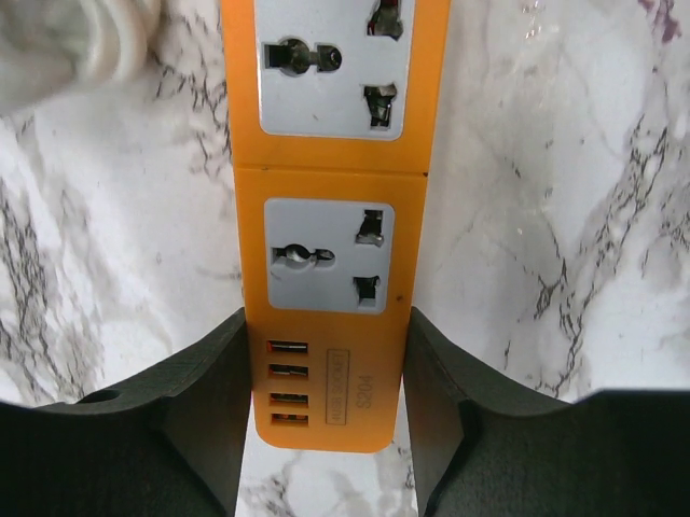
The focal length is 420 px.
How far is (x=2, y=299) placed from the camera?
0.178m

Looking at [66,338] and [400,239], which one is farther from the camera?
[66,338]

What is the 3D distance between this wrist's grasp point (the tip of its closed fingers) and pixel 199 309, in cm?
5.6

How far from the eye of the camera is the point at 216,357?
9.9 centimetres

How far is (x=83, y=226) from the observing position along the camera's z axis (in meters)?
0.157

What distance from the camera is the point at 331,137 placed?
99mm

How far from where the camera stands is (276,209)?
0.108 metres

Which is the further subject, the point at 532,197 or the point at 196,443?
the point at 532,197

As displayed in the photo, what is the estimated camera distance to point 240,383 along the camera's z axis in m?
0.120

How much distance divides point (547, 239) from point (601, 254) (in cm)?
1.9

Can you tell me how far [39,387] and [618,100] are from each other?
262 millimetres

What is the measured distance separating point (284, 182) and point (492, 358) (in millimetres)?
109

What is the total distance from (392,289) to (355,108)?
0.160 ft

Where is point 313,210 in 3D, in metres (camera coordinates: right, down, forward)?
(-0.009, -0.014, 0.108)

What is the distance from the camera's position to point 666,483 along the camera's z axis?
0.030m

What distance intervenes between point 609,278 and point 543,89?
6.9 centimetres

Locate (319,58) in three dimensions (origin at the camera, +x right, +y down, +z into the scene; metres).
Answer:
(-0.006, -0.045, 0.092)

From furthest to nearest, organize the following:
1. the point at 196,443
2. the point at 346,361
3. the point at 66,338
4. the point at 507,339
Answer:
the point at 66,338 > the point at 507,339 > the point at 346,361 > the point at 196,443

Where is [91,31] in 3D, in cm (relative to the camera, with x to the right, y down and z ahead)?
(-7.7, -6.9, 12.5)

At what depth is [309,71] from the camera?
93mm

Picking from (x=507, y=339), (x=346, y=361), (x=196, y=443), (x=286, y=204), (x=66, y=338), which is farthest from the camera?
(x=66, y=338)

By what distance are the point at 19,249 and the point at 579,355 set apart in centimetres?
22.2

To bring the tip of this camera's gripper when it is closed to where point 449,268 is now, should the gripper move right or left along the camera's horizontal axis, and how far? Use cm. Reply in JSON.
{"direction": "right", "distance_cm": 4.2}

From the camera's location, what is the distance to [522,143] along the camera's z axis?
0.128 meters

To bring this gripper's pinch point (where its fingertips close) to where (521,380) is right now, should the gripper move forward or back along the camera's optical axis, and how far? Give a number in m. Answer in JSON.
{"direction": "forward", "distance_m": 0.019}

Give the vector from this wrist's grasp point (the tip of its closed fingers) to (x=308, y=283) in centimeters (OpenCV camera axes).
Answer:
(-0.4, -1.3, -3.1)

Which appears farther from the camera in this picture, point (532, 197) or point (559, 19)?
point (532, 197)
